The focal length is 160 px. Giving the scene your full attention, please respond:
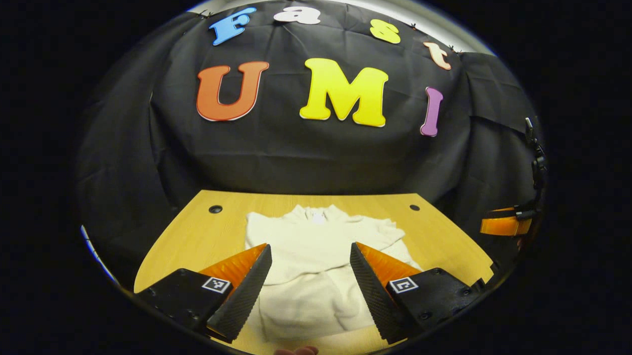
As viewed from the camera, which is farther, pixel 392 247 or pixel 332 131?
pixel 332 131

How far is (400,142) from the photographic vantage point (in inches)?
24.76

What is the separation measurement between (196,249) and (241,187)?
365 mm

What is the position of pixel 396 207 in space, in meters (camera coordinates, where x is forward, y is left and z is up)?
(0.612, -0.341, -0.146)

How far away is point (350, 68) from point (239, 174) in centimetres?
65.1

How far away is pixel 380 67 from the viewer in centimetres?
47.9

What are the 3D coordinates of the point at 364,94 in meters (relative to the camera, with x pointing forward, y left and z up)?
(0.524, -0.185, 0.364)

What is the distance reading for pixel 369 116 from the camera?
22.21 inches

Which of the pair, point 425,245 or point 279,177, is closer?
point 425,245

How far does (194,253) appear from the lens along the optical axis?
0.271 m

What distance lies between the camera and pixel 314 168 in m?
0.625

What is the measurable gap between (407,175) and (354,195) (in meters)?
0.303

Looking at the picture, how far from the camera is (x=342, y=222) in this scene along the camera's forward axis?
0.501 metres

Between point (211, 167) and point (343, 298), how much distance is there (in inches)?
26.19

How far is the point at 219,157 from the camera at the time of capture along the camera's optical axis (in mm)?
548

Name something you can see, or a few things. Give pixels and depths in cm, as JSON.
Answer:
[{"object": "wooden table", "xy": [205, 237], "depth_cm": 33.9}, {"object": "cream-white garment", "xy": [316, 261], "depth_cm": 33.7}]

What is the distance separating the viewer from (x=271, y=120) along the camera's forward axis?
533mm
